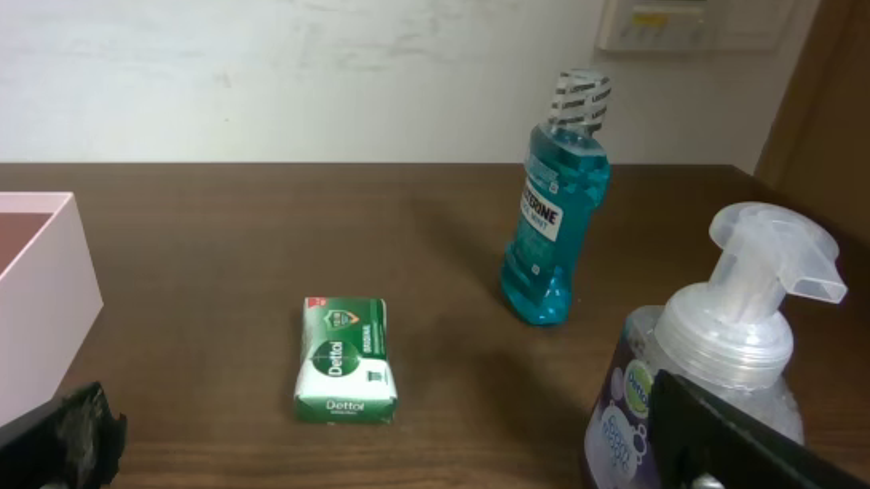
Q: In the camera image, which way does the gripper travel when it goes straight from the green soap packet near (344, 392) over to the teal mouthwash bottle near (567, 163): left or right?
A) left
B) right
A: B
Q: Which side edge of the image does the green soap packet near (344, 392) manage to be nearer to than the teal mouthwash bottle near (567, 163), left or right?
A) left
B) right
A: A
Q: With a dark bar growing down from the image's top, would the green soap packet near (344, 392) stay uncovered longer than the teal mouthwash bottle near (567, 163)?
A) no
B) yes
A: B
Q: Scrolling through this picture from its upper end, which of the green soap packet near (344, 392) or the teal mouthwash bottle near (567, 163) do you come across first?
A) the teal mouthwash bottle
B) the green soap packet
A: A
